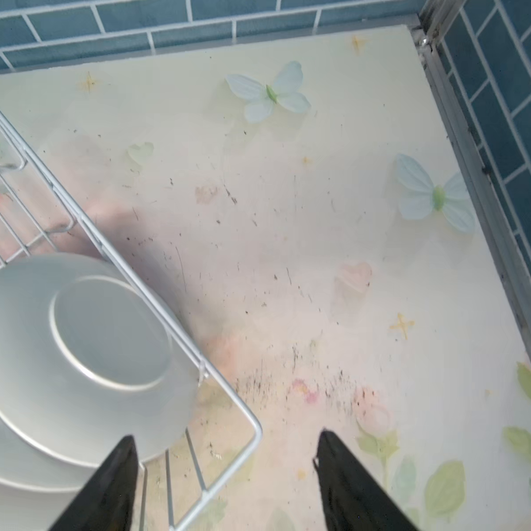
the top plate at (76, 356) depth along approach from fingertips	9.4 centimetres
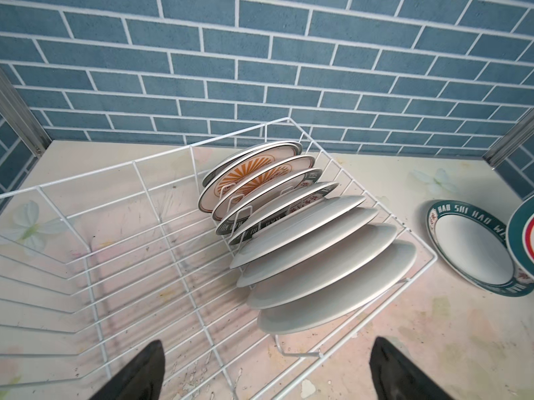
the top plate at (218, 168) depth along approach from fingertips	25.4 centimetres
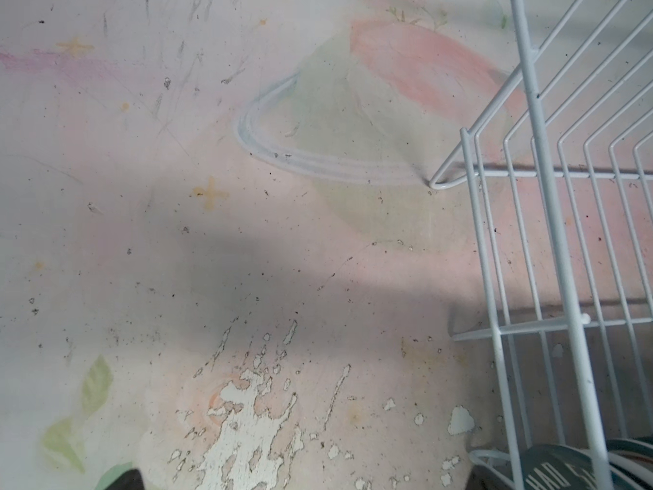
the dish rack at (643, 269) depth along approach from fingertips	19.7 centimetres
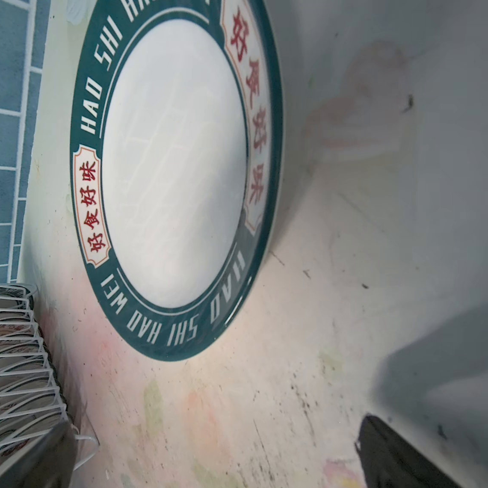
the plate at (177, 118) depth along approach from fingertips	12.4 centimetres
